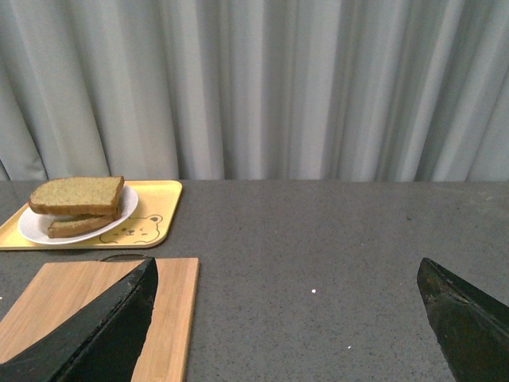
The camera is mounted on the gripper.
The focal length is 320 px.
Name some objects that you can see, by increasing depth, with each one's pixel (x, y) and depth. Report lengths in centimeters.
1. wooden cutting board: [58, 290]; 44.3 cm
2. bread slice: [81, 224]; 53.7 cm
3. bread slice: [77, 196]; 55.3 cm
4. white plate: [33, 227]; 56.2 cm
5. yellow tray: [149, 224]; 59.9 cm
6. gray curtain: [347, 90]; 70.1 cm

